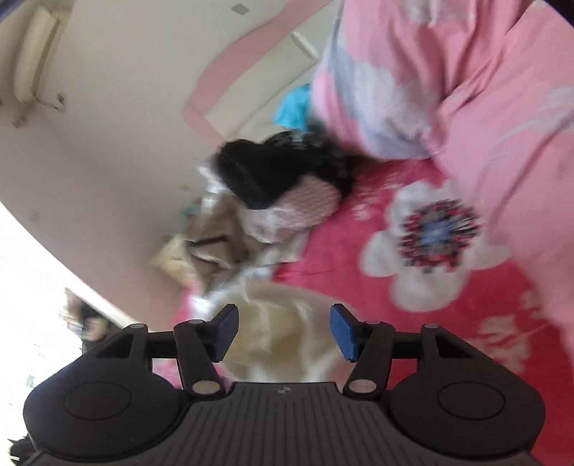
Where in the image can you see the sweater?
(283, 323)

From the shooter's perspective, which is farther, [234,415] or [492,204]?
[492,204]

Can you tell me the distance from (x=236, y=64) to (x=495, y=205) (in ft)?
4.126

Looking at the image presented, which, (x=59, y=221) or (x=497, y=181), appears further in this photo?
(x=59, y=221)

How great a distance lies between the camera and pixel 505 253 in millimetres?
213

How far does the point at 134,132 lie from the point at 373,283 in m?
1.658

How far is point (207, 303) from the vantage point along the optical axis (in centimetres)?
63.4

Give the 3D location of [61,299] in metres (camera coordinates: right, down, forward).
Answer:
(-1.675, 0.402, 1.464)

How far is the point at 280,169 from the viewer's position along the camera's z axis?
511 millimetres

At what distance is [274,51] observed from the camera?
3.143 feet

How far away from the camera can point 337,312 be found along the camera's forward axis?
0.122 metres

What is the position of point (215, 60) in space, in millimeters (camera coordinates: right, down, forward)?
(-336, -899, 1038)

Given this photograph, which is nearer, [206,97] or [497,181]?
[497,181]

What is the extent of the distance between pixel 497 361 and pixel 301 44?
4.056ft

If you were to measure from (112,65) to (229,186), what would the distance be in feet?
4.493

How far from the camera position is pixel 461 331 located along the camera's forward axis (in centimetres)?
20.9

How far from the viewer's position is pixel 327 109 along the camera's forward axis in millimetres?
439

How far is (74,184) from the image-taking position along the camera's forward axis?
55.51 inches
